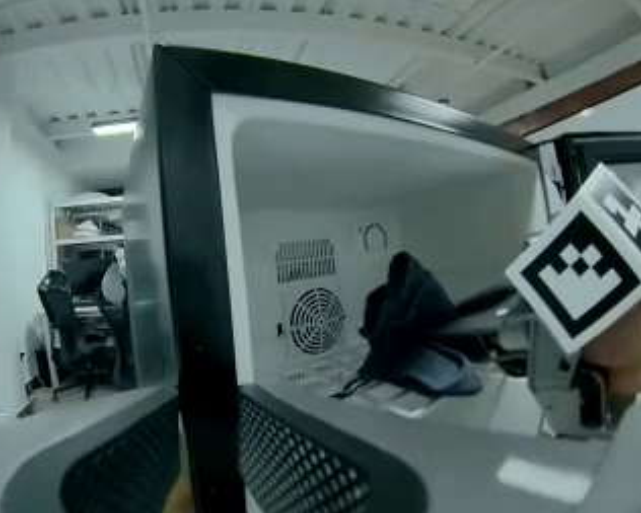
Estimate the distance between the camera and the spot at (276, 142).
=> 0.5ft
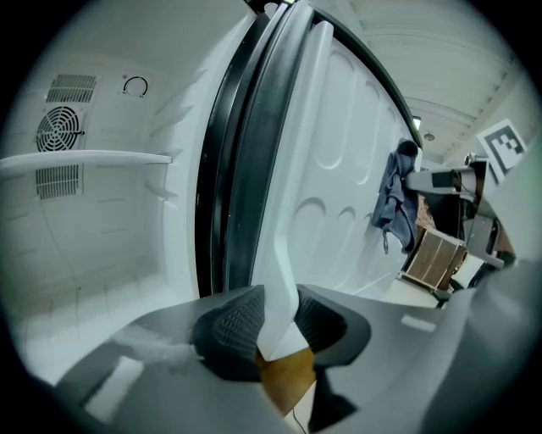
Estimate the distance between the camera and the spot at (160, 209).
=> 0.4ft
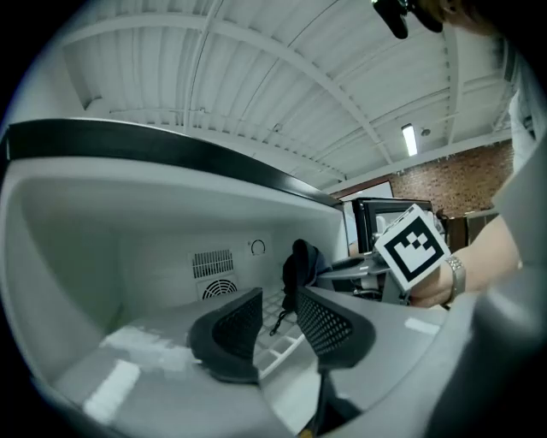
Estimate the distance between the camera and the spot at (336, 265).
=> 0.7ft
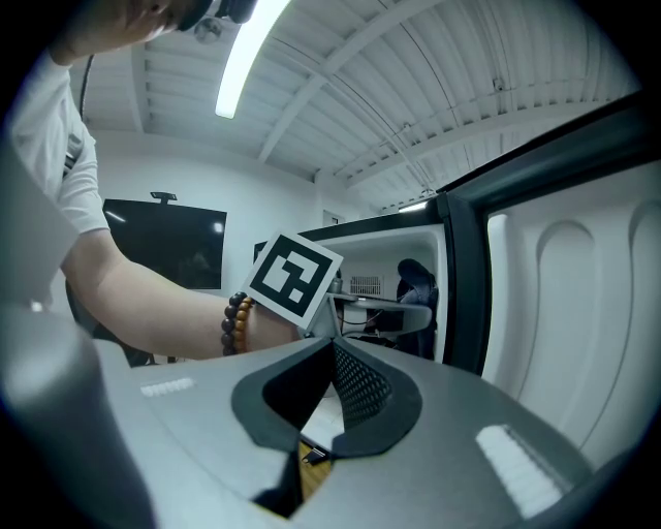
Estimate the distance between the camera and the spot at (354, 203).
=> 9.4ft
